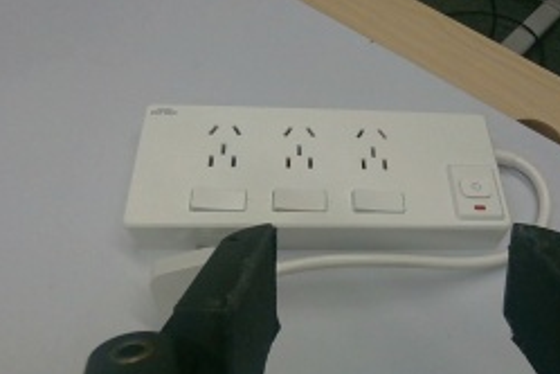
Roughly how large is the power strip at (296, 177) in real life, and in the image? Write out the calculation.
True size ≈ 21.1 cm
Opposite edges: (133, 172), (499, 185)
Apparent size = √((499 − 133)² + (185 − 172)²) = 366 px
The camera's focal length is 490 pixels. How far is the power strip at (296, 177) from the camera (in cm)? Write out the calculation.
Depth = focal length × true size / apparent size = 490 × 21.1 / 366 = 28.2 cm
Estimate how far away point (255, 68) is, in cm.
35.8
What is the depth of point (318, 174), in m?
0.284
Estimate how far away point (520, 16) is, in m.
1.552
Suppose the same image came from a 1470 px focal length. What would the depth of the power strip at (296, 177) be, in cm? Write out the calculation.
Depth = focal length × true size / apparent size = 1470 × 21.1 / 366 = 84.7 cm
